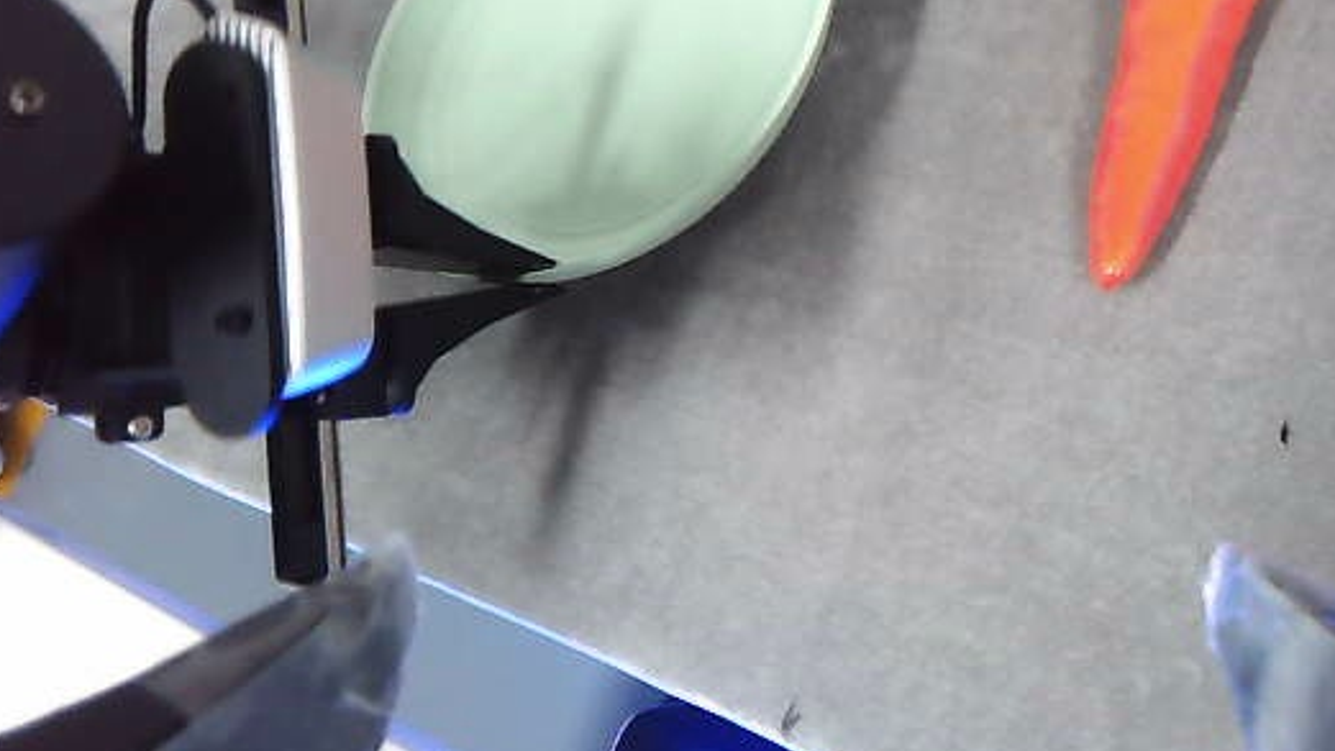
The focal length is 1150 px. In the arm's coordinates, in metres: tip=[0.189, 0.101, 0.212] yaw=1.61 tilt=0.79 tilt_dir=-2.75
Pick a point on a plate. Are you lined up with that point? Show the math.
Plate: at (623, 14)
Going straight down, the gripper lands at: (1059, 702)
Gap right in the image ~ -0.144 m
Gap up in the image ~ 0.250 m
Image right, in the arm's axes = (cos(yaw), sin(yaw)) = (cos(1.61), sin(1.61)) = (-0.039, 0.999)
Image up, in the arm's axes = (-sin(yaw), cos(yaw)) = (-0.999, -0.039)
Move = gap right * image right + gap up * image up = -0.144 * (-0.039, 0.999) + 0.250 * (-0.999, -0.039) = (-0.244, -0.154) m
New position = tip + move = (0.189, 0.101) + (-0.244, -0.154) = (-0.055, -0.053) m
Distance to move = sqrt((-0.244)**2 + (-0.154)**2) = 0.289 m
Lined up (within 0.02 m)? 0.289 >= 0.02, so no
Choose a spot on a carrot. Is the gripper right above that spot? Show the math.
Carrot: at (1187, 39)
Going straight down, the gripper lands at: (1059, 702)
Gap right in the image ~ 0.052 m
Gap up in the image ~ 0.177 m
Image right, in the arm's axes = (cos(yaw), sin(yaw)) = (cos(1.61), sin(1.61)) = (-0.039, 0.999)
Image up, in the arm's axes = (-sin(yaw), cos(yaw)) = (-0.999, -0.039)
Move = gap right * image right + gap up * image up = 0.052 * (-0.039, 0.999) + 0.177 * (-0.999, -0.039) = (-0.179, 0.045) m
New position = tip + move = (0.189, 0.101) + (-0.179, 0.045) = (0.010, 0.146) m
Distance to move = sqrt((-0.179)**2 + 0.045**2) = 0.185 m
Lined up (within 0.02 m)? 0.185 >= 0.02, so no
